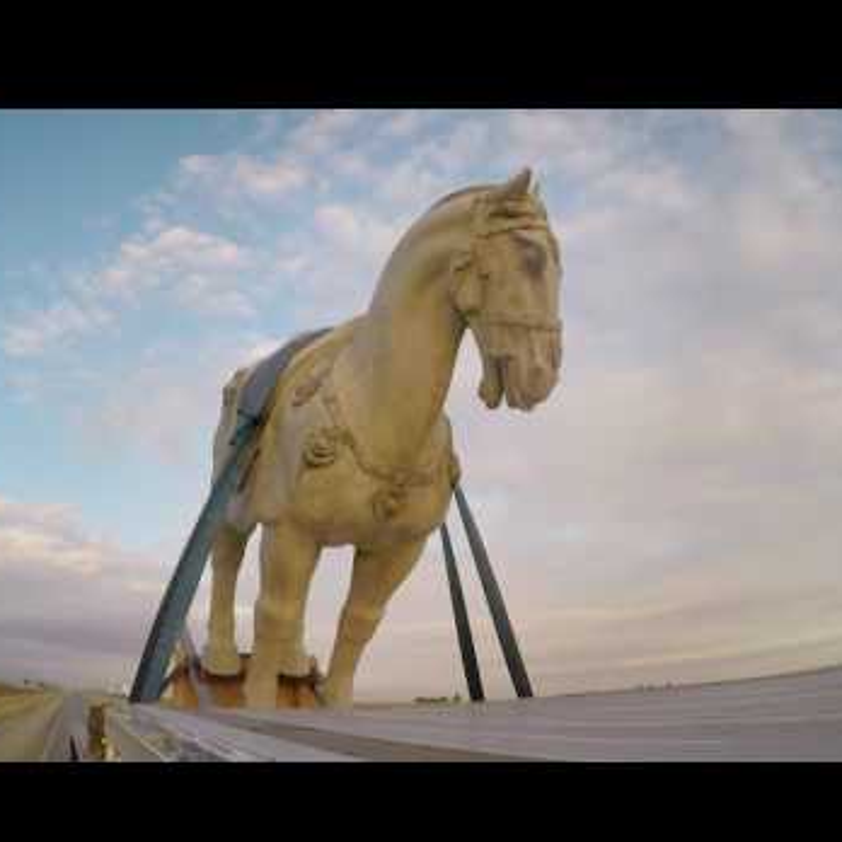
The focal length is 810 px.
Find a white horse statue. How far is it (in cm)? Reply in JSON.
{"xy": [383, 427], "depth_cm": 342.4}
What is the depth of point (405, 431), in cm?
340.9
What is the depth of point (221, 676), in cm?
460.6
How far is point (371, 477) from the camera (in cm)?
345.6
